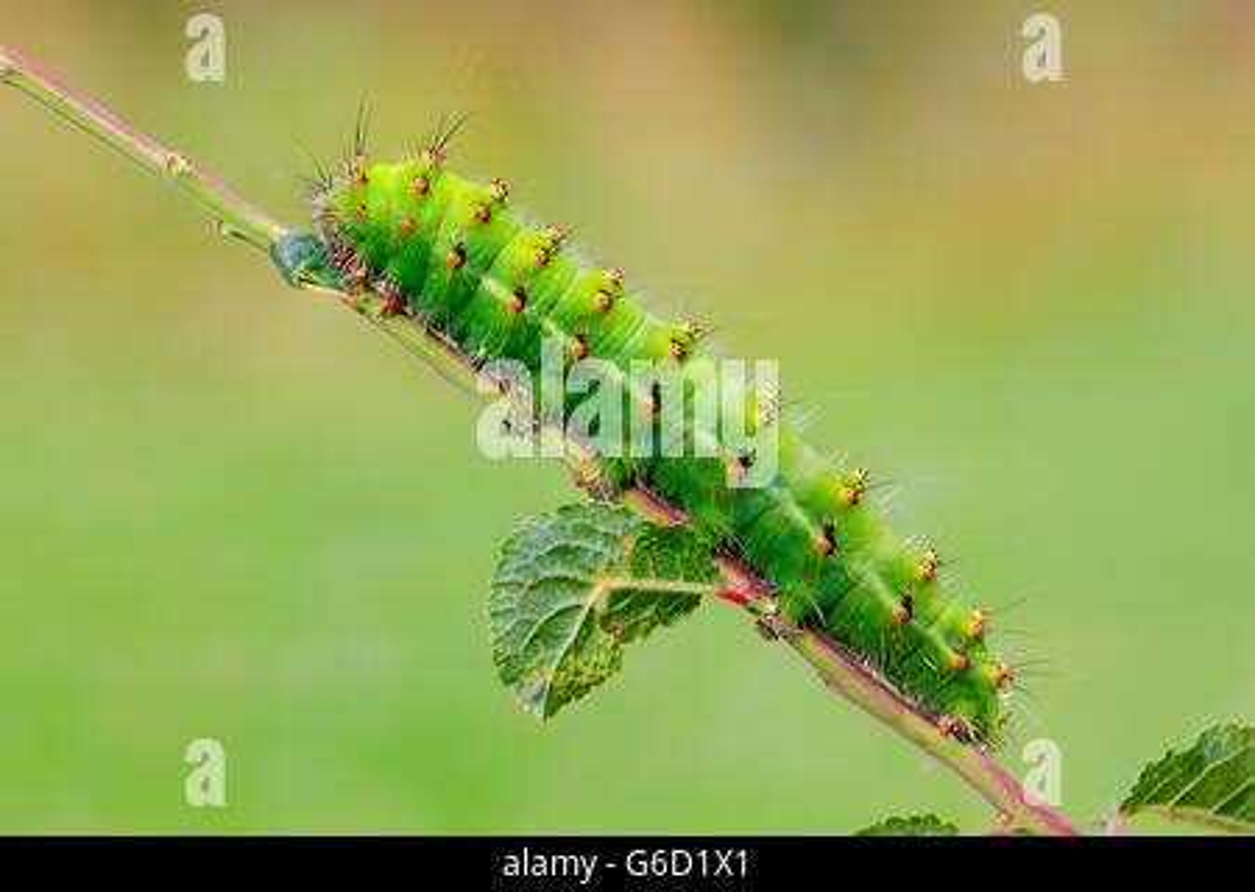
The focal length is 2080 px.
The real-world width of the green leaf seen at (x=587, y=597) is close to 0.016 m.
